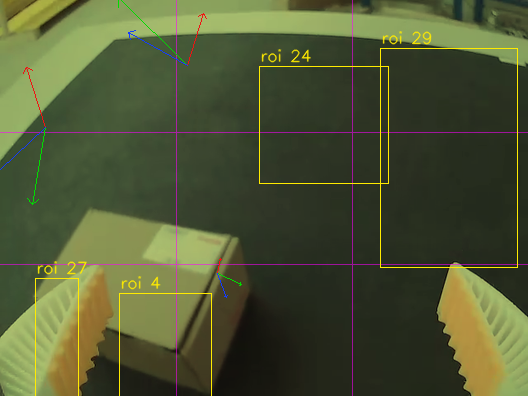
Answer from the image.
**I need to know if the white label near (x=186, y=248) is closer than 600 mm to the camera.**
Yes.

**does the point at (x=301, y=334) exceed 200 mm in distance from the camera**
Yes.

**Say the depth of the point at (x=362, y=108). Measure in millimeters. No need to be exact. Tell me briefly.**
Maybe 699 mm.

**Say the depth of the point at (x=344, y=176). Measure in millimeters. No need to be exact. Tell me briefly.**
Roughly 590 mm.

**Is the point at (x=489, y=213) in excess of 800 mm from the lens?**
No.

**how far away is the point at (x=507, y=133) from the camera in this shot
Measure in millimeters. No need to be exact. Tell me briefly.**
Roughly 630 mm from the viewpoint.

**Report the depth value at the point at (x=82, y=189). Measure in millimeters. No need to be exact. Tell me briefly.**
Estimated at 627 mm.

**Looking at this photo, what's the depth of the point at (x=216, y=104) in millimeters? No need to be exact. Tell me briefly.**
That's 744 mm.

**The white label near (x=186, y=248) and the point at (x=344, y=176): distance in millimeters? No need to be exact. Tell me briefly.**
approx 264 mm

